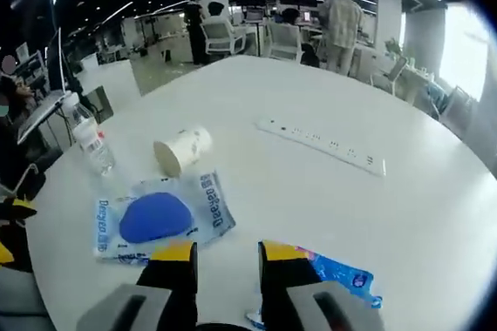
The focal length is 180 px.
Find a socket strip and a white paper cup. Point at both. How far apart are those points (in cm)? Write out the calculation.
Socket strip: at (373, 164), depth ≈ 27.9 cm
White paper cup: at (181, 151), depth ≈ 26.1 cm
Difference across the image ≈ 35.2 cm
Depth difference = 27.9 - 26.1 = 1.8 cm
Straight-line distance = √(difference across the image² + depth difference²) = √(35.2² + 1.8²) = 35.2 cm
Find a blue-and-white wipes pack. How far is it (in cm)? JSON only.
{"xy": [199, 191], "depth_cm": 25.5}
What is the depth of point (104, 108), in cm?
160.1
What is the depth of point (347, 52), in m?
1.652
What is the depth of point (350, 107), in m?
0.433
